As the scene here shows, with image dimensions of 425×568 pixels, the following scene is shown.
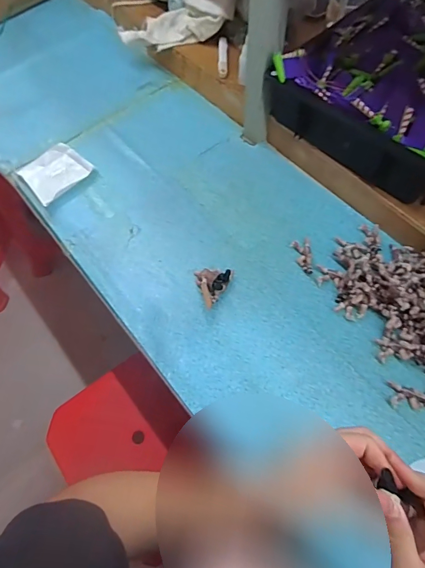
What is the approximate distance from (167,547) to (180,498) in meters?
0.049

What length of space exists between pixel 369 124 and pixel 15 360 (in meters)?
1.246

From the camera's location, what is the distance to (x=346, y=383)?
1.736 ft

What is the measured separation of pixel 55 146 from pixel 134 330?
416 millimetres

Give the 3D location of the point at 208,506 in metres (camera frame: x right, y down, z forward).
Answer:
(-0.004, 0.228, 0.395)

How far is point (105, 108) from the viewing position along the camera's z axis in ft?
2.708

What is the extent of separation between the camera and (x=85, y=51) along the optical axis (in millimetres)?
902

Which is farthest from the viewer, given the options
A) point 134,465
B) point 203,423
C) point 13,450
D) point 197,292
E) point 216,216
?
point 13,450

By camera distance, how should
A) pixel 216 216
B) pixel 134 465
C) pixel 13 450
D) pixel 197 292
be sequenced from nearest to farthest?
pixel 197 292, pixel 216 216, pixel 134 465, pixel 13 450

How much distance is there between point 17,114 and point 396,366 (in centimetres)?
86.8

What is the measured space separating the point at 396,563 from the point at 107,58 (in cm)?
101.6

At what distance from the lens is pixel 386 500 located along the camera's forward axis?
319mm

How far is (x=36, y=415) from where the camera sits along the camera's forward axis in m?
1.193

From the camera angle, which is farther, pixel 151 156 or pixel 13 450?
pixel 13 450

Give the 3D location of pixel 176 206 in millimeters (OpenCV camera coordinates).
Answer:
(-64, -135, 671)

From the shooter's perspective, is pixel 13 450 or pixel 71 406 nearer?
pixel 71 406

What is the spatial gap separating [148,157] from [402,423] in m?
0.606

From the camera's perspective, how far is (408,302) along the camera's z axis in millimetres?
539

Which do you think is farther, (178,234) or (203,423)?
(178,234)

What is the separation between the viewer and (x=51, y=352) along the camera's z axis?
1274 mm

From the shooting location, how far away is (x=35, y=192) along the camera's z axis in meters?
0.689

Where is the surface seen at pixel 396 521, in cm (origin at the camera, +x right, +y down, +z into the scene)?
(14.9, 19.2, 31.1)

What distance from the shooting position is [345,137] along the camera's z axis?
1.909 feet
